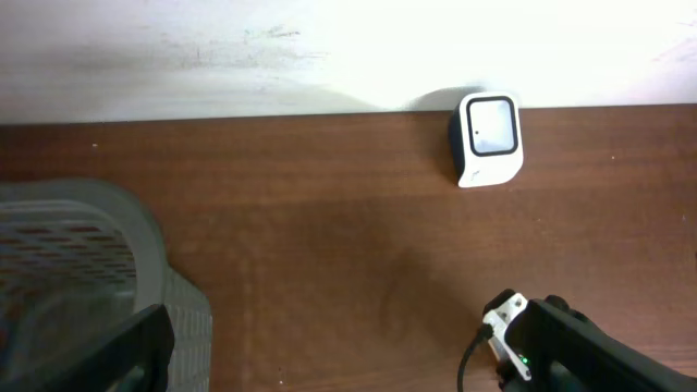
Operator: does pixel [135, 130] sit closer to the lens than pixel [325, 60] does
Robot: No
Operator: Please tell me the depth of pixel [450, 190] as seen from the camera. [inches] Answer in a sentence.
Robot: It's about 22 in away.
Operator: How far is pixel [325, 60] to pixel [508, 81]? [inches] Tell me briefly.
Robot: roughly 11 in
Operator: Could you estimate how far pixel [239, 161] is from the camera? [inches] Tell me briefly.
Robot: Roughly 22 in.
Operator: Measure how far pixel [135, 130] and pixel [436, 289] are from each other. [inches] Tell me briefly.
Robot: Approximately 21 in.
